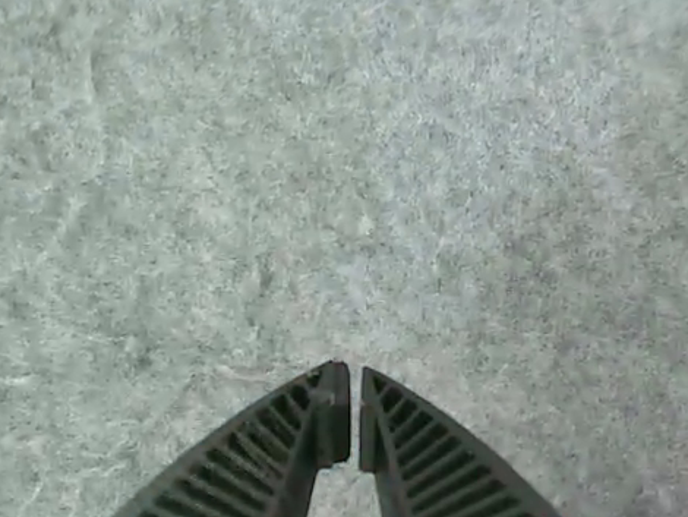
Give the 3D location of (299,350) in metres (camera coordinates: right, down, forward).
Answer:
(-0.016, 0.033, 0.233)

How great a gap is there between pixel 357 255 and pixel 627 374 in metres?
0.114

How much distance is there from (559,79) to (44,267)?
18.3cm

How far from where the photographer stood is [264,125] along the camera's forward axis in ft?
0.726

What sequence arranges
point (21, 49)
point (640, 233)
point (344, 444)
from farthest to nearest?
point (640, 233)
point (21, 49)
point (344, 444)

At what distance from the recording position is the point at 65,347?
22.7 centimetres

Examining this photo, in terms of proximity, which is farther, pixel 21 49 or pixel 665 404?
pixel 665 404

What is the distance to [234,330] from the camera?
23.1cm

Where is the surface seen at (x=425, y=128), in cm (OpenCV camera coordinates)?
(2.8, -4.5, 22.5)

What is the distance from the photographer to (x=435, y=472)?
0.099m

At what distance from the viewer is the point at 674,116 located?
0.761 feet

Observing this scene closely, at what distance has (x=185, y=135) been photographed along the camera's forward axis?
22.0cm

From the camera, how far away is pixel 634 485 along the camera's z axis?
9.88 inches

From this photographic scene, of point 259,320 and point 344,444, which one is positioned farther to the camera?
point 259,320

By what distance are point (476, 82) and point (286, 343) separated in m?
0.112

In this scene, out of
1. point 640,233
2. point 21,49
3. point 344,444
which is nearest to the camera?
point 344,444

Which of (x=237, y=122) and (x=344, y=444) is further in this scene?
(x=237, y=122)

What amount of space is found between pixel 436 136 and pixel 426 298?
57 millimetres

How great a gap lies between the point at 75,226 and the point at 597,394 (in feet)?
0.639

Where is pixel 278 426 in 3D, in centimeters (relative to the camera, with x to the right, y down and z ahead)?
(-1.1, 2.9, 11.3)

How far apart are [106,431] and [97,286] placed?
0.050 m

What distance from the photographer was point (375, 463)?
0.388ft

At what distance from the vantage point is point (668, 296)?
0.792ft
